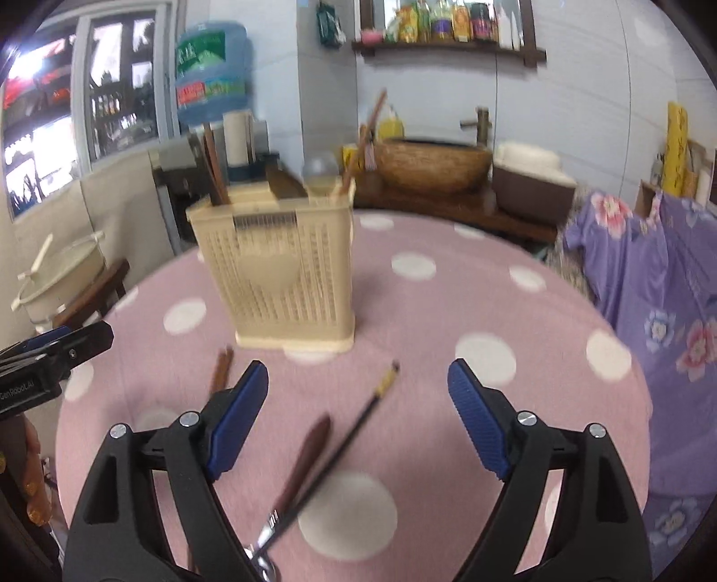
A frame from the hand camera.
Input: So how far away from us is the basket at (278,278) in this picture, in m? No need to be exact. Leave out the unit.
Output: 0.23
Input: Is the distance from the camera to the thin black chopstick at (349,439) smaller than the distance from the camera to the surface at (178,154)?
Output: yes
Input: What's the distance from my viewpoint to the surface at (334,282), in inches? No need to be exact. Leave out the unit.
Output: 9
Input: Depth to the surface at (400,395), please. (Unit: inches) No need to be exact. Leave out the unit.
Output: 9
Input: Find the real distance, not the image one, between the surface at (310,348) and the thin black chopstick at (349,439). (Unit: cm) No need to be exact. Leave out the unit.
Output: 11
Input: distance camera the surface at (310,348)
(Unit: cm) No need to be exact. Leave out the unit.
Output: 28
